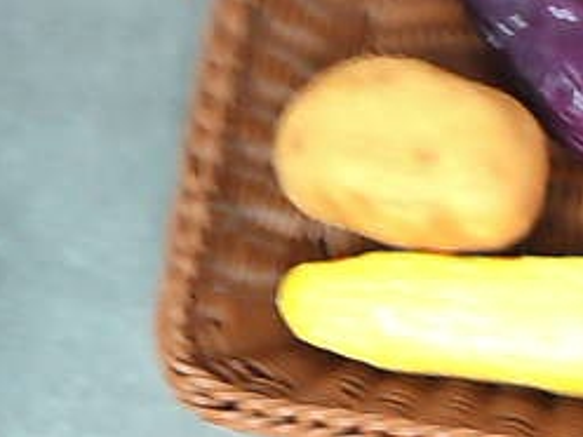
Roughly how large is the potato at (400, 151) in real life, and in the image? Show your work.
Actual size ≈ 8.6 cm
Opposite edges: (286, 109), (541, 203)
Size in the image = √((541 - 286)² + (203 - 109)²) = 272 px
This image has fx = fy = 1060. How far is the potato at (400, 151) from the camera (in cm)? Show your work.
Distance = focal length · actual size / size in the image = 1060 · 8.6 / 272 = 33.5 cm
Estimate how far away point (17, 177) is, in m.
0.43
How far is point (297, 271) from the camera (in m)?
0.35
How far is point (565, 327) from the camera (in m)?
0.32
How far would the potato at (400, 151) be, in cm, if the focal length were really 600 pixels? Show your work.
Distance = focal length · actual size / size in the image = 600 · 8.6 / 272 = 19.0 cm
